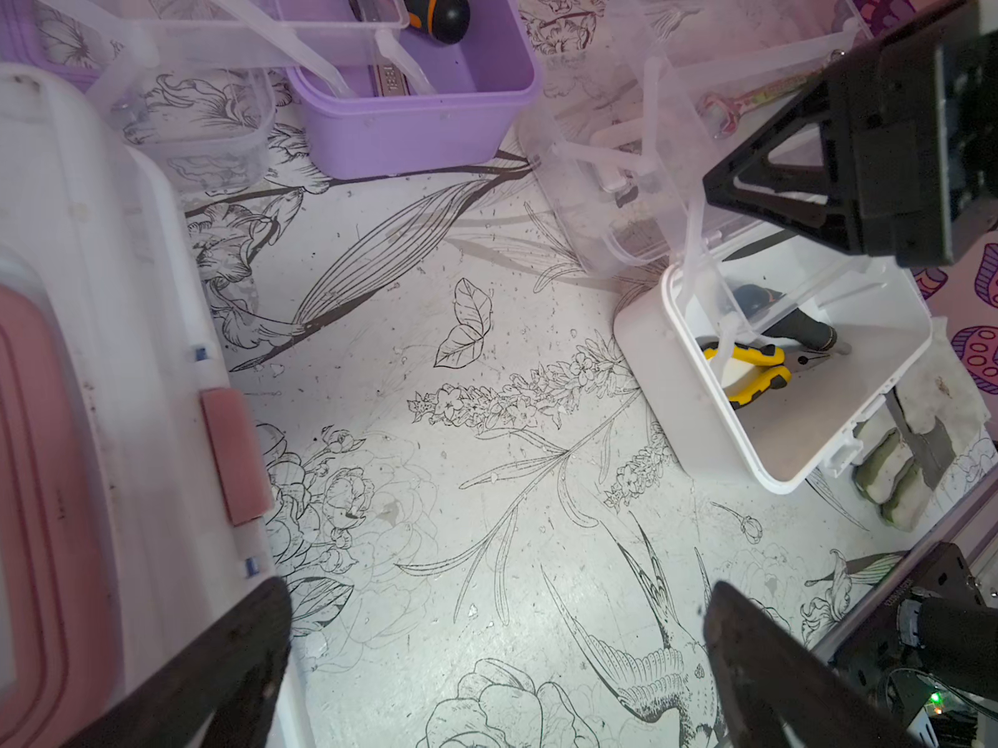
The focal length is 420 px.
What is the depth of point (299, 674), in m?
0.222
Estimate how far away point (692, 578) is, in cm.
31.6
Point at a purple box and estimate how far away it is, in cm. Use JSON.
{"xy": [372, 136], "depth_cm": 25.4}
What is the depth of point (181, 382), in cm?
14.7
